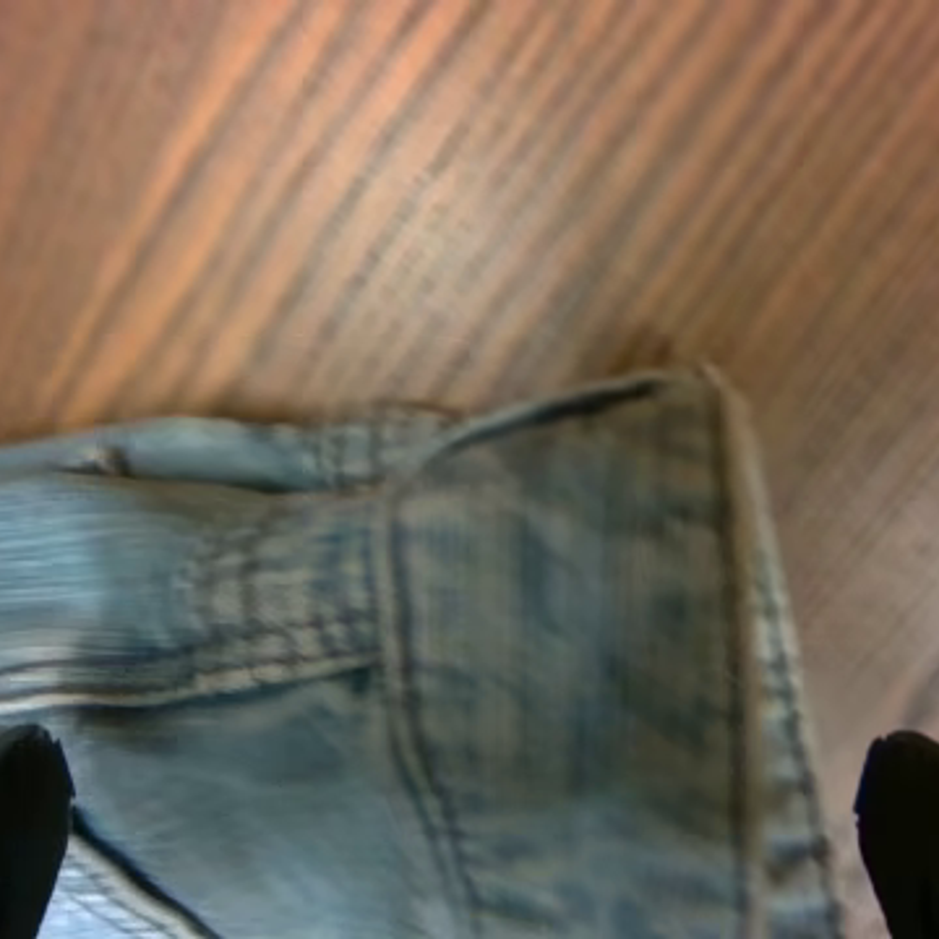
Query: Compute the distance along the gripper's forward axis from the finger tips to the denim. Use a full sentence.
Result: Along the gripper's pointing direction, the denim lies ahead of the fingertips by 0.052 m.
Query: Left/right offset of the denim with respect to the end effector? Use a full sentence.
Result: For the fingers to line up with the denim, the hand should shift 0.013 m left.
